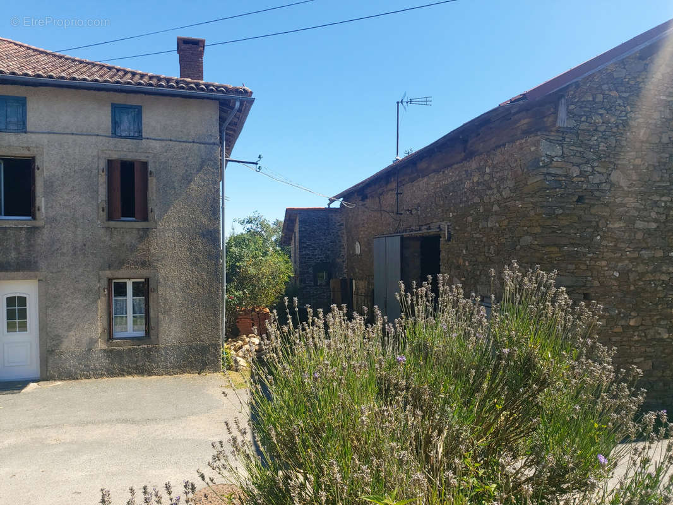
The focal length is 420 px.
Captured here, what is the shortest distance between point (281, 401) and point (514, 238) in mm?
5117

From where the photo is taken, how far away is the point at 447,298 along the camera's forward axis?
13.7 feet

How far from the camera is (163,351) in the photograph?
28.7ft

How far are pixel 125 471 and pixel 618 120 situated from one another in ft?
27.0

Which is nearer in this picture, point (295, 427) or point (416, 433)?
point (295, 427)

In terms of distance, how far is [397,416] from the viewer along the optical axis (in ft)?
9.47

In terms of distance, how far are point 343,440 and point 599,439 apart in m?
1.93

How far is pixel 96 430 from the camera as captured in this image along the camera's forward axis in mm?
5949

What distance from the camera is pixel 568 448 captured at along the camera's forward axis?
9.32 ft

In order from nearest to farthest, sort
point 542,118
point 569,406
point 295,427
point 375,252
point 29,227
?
point 295,427 < point 569,406 < point 542,118 < point 29,227 < point 375,252

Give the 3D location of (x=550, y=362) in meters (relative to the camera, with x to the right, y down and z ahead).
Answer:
(1.67, 0.85, 3.31)

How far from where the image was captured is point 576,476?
2.71m

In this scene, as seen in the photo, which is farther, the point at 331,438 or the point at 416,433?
the point at 416,433

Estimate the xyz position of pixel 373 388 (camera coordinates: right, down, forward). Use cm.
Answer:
(26, 96, 301)

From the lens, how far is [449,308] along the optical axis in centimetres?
389

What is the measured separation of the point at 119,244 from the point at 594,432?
853 centimetres

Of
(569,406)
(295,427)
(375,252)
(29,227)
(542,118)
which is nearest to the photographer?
(295,427)

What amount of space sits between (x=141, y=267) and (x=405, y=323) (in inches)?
265

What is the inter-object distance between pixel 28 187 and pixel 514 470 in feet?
32.2

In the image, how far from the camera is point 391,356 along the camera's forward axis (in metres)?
3.48

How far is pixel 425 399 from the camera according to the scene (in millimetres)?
3021

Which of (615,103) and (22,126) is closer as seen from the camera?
(615,103)

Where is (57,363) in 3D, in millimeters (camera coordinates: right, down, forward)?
(-5430, 2159, 8273)
